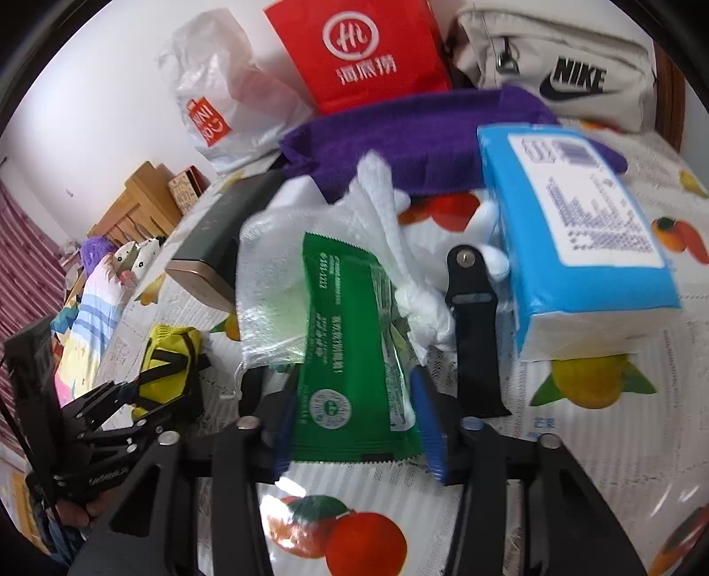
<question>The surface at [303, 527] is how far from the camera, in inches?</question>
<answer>4 in.</answer>
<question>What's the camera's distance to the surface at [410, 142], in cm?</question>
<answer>It's roughly 28 cm from the lens.</answer>
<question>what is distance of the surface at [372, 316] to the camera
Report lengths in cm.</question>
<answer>Depth: 13 cm.</answer>
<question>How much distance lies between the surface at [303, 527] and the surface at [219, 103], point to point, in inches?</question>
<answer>~21 in</answer>
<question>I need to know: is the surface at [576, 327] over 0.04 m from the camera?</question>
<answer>Yes.</answer>
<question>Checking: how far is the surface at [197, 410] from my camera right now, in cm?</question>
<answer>Somewhere near 16 cm.</answer>
